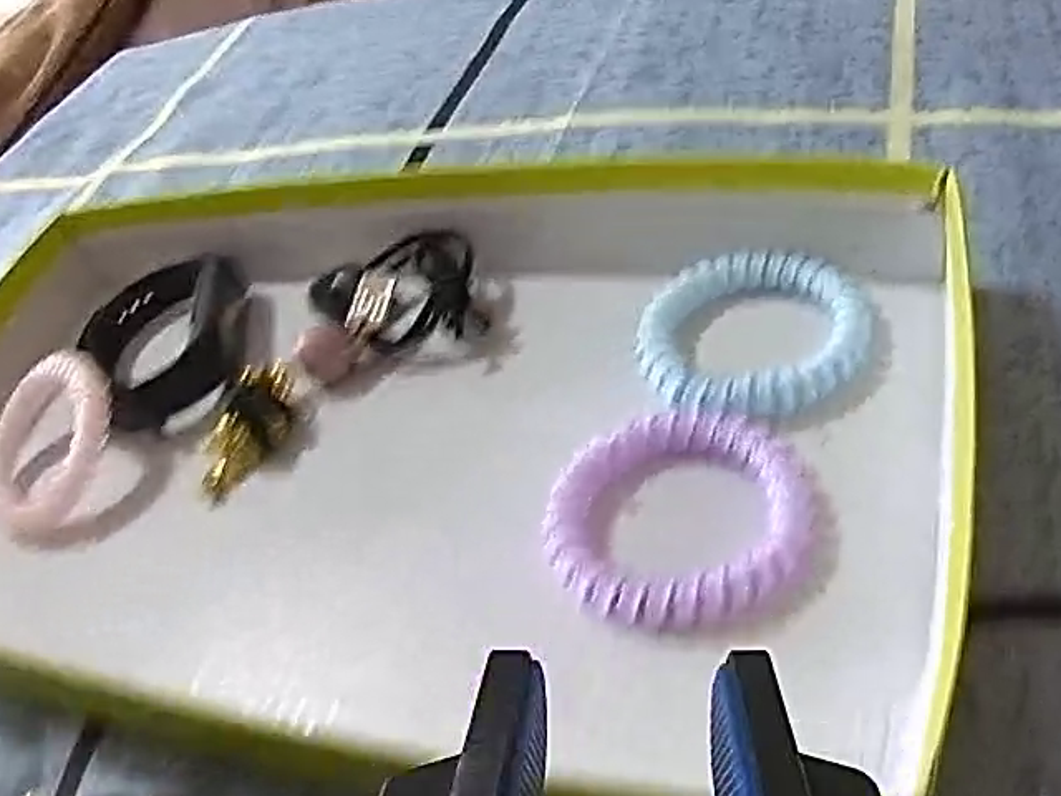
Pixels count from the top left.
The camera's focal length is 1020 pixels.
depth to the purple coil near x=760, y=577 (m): 0.187
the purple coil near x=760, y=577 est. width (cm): 5.5
